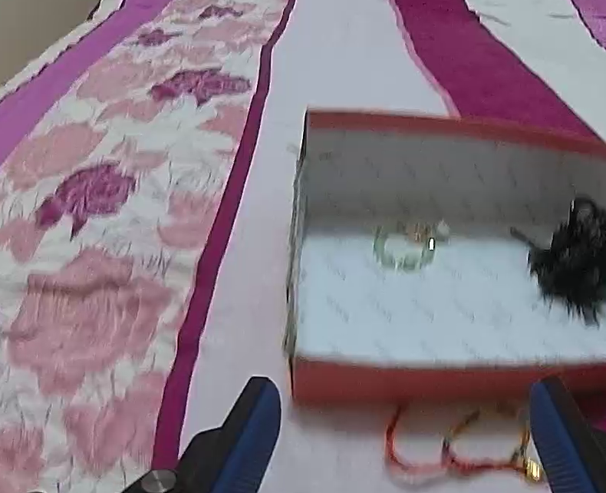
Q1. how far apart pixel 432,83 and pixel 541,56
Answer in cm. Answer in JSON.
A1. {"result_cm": 31.1}

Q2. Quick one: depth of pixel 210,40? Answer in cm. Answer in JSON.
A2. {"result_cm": 65.9}

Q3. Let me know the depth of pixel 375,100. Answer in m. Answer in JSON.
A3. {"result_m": 0.500}

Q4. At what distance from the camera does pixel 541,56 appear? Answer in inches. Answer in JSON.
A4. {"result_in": 27.1}

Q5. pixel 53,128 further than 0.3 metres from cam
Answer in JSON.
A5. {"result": true}

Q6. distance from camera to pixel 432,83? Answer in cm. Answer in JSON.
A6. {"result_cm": 54.2}

